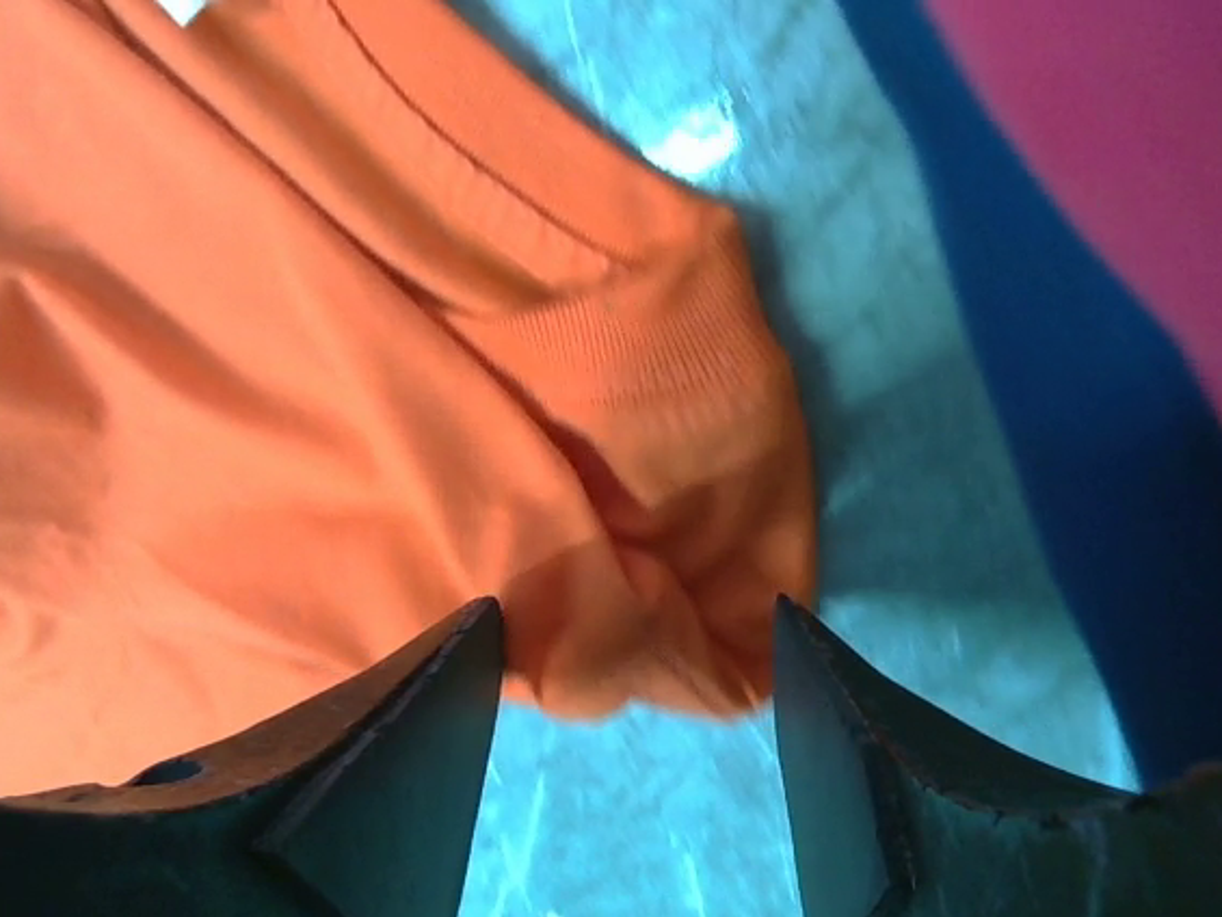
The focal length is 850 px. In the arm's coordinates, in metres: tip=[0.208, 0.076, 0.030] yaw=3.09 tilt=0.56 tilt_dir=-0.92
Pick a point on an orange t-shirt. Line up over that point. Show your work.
Orange t-shirt: pixel (340, 347)
Where the gripper would land: (637, 616)
Gap right in the picture ≈ -0.066 m
Gap up in the picture ≈ 0.040 m
Picture right, in the arm's axes = (cos(yaw), sin(yaw)) = (cos(3.09), sin(3.09)) = (-0.999, 0.052)
Picture up, in the arm's axes = (-sin(yaw), cos(yaw)) = (-0.052, -0.999)
Move = gap right · picture right + gap up · picture up = -0.066 · (-0.999, 0.052) + 0.040 · (-0.052, -0.999) = (0.064, -0.043) m
New position = tip + move = (0.208, 0.076) + (0.064, -0.043) = (0.272, 0.033) m
Length of the move = √(0.064² + (-0.043)²) = 0.077 m
Lined up already (within 0.02 m)? 0.077 ≥ 0.02, so no
